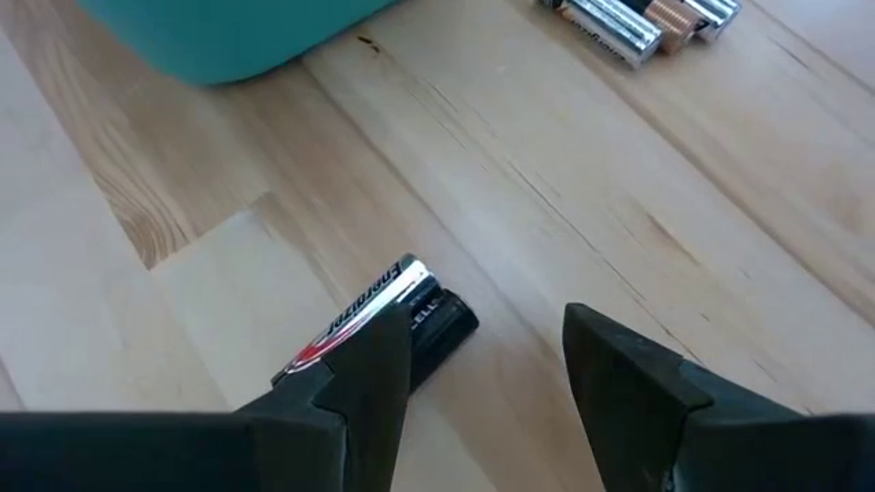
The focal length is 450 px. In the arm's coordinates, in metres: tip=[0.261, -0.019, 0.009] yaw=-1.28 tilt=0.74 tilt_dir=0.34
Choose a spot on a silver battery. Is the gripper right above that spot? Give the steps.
Silver battery: at (624, 33)
Spot straight below the gripper: (483, 336)
Offset right in the image ≈ 0.051 m
Offset up in the image ≈ 0.100 m
Image right, in the arm's axes = (cos(yaw), sin(yaw)) = (cos(-1.28), sin(-1.28)) = (0.287, -0.958)
Image up, in the arm's axes = (-sin(yaw), cos(yaw)) = (0.958, 0.287)
Move = offset right × image right + offset up × image up = 0.051 × (0.287, -0.958) + 0.100 × (0.958, 0.287) = (0.110, -0.020) m
New position = tip + move = (0.261, -0.019) + (0.110, -0.020) = (0.371, -0.039) m
Length of the move = √(0.110² + (-0.020)²) = 0.112 m
Lined up (within 0.02 m)? 0.112 ≥ 0.02, so no
